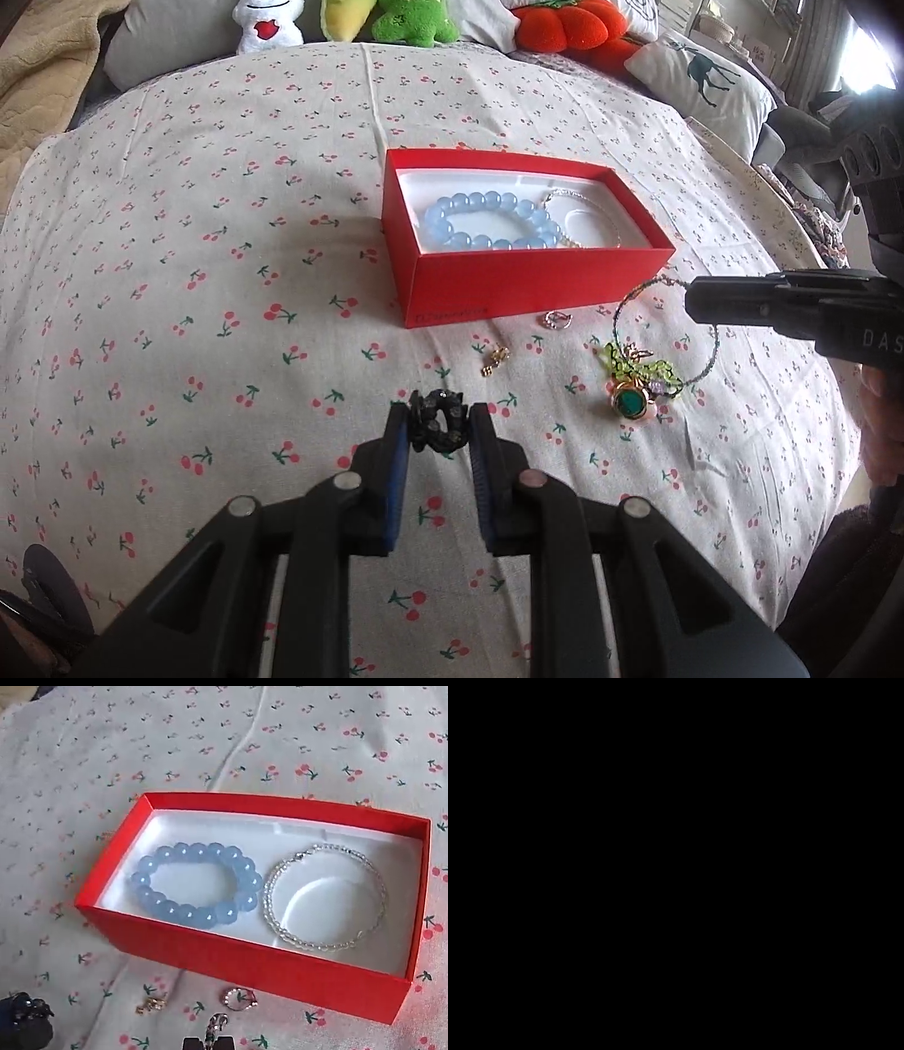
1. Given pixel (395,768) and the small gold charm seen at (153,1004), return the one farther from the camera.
Pixel (395,768)
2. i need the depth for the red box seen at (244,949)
About 161 millimeters
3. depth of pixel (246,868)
About 203 millimeters
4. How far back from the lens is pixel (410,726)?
About 295 millimeters
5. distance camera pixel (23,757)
About 535 millimeters
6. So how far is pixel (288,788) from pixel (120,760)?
About 194 millimeters
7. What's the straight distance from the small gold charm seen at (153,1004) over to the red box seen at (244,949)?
About 80 millimeters
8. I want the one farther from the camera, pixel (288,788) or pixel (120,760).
Pixel (120,760)
